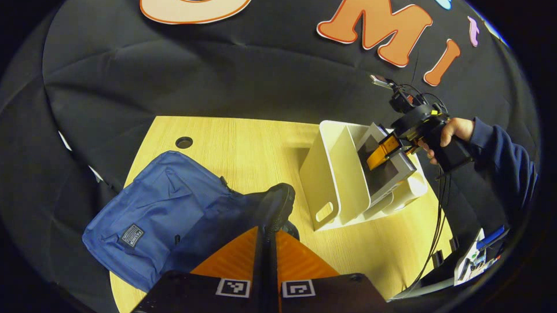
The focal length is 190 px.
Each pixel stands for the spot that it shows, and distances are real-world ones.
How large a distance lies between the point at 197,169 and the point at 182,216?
0.381 feet

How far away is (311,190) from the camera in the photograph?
472 millimetres

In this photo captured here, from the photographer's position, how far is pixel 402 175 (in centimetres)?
32.3

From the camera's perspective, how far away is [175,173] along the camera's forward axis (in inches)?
12.65

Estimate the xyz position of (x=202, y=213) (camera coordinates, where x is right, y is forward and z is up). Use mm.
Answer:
(-137, 305, -121)

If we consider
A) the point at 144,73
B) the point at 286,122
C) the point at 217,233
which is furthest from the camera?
the point at 286,122

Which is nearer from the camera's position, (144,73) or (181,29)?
(181,29)

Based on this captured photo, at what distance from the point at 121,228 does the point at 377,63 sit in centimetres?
79.2

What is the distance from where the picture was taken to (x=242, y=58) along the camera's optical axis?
1.364ft

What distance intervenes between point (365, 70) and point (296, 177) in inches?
17.49

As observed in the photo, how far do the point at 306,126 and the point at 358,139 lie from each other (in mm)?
266

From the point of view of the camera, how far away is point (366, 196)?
374 mm

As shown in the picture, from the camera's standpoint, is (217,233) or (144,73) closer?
(217,233)

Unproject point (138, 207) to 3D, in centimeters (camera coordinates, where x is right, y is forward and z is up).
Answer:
(-24.2, 24.5, -10.5)

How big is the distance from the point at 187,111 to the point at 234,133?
0.616 ft

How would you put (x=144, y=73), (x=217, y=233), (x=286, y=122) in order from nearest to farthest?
1. (x=217, y=233)
2. (x=144, y=73)
3. (x=286, y=122)

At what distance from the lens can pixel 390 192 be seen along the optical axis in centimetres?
36.7

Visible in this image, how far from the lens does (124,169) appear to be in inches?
23.00

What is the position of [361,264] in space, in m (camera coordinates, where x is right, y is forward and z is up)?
(0.224, 0.371, -0.318)

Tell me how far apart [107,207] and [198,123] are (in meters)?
0.442

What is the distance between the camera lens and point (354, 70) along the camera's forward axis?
487mm

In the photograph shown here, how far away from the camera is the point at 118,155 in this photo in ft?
1.742

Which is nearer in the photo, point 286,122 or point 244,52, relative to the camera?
point 244,52
